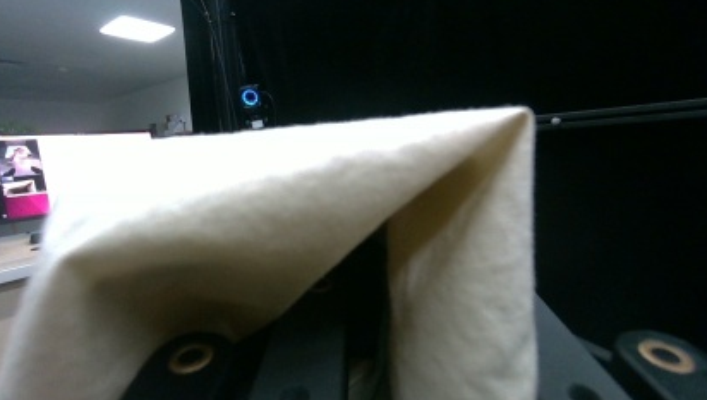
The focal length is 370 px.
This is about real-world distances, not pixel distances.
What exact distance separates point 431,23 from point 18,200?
1.801 meters

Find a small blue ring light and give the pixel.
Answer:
(251, 95)

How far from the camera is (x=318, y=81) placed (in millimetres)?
1273

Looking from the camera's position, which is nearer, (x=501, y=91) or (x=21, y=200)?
(x=501, y=91)

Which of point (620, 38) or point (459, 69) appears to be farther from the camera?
point (459, 69)

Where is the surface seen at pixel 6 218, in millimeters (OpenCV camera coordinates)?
(-1453, 79, 1550)

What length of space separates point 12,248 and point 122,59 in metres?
4.538

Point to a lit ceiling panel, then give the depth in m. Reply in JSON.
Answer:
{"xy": [138, 26], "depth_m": 4.296}

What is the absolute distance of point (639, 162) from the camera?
846 mm

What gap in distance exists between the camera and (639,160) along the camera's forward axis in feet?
2.773

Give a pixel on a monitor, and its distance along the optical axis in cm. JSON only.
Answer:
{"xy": [16, 182], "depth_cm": 158.0}

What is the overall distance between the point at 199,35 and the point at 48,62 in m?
4.954

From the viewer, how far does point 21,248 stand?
143.2 centimetres

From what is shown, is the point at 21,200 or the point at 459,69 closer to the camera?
the point at 459,69

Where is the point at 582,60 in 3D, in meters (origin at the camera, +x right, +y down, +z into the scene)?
(0.535, -0.325, 0.860)

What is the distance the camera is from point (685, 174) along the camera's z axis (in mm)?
806

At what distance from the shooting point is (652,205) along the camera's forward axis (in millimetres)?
844

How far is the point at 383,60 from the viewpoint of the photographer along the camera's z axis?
3.676 ft

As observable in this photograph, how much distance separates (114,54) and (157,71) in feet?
2.222

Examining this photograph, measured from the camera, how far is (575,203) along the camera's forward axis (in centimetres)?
92.5

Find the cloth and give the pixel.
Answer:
[275, 241]
